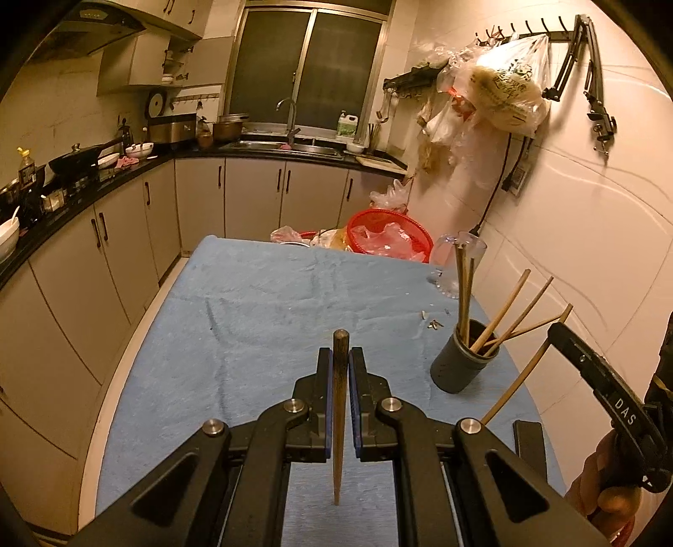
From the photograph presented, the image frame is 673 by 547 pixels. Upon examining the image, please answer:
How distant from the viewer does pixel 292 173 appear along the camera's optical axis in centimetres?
137.1

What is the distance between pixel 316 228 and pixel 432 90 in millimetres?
1100

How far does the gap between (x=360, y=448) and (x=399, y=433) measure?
0.49 inches

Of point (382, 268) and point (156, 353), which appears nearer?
point (156, 353)

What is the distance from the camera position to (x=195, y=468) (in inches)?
1.87

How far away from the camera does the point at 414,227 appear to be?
0.994 metres

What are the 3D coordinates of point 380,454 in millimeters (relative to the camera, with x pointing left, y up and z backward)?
(-13, -49, -65)

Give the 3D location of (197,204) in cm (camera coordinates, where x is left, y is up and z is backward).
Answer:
(88.8, 53.8, -141.9)

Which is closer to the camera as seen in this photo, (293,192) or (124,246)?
(124,246)

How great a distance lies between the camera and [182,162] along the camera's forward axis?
1.222 meters

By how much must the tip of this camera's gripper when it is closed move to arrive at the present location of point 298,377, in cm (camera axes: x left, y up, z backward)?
(5.4, -9.0, -21.6)

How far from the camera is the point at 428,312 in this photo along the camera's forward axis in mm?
523

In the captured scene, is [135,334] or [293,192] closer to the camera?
[135,334]

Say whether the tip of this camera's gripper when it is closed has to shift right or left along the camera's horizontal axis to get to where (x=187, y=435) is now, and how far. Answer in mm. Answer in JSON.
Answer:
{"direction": "left", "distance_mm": 179}

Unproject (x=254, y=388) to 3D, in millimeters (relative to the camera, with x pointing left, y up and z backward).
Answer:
(109, -134, -316)

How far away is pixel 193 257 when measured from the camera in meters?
0.509

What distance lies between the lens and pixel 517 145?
0.528 meters

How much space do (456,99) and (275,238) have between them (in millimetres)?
861

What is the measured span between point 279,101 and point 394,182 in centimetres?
120.8

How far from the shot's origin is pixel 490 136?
22.66 inches

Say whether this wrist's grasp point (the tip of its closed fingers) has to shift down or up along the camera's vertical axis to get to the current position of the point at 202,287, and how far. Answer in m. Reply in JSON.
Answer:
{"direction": "up", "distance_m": 0.037}

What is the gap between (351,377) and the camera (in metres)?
0.100

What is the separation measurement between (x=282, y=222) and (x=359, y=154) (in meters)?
0.702

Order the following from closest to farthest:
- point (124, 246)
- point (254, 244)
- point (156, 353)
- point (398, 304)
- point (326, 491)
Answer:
1. point (326, 491)
2. point (156, 353)
3. point (398, 304)
4. point (254, 244)
5. point (124, 246)

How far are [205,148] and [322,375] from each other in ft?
5.464

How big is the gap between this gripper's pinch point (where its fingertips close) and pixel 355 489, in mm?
223

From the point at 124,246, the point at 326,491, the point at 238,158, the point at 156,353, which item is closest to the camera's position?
the point at 326,491
